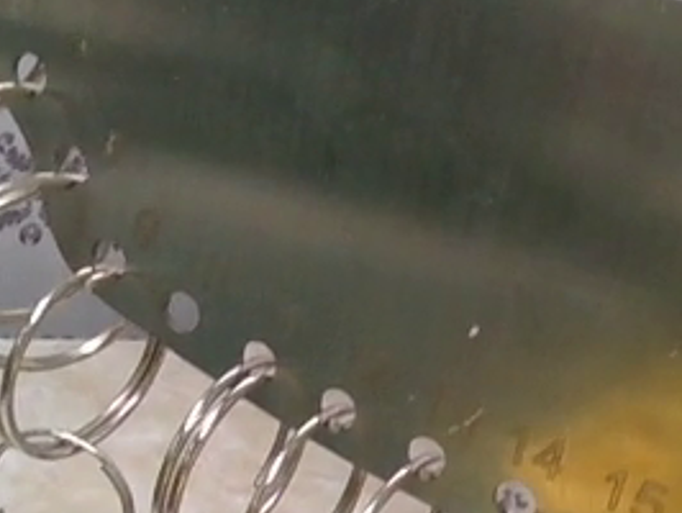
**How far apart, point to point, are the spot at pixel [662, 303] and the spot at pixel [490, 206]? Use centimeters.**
Around 1.7 cm, point to point.

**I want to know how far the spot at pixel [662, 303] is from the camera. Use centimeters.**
Roughly 8.2 cm from the viewpoint.

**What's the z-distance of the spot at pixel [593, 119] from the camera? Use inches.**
About 3.2 in from the camera.

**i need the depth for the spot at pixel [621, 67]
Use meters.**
It's 0.080 m away.

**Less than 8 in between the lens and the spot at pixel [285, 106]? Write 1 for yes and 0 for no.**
1

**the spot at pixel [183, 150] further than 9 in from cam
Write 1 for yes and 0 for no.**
0

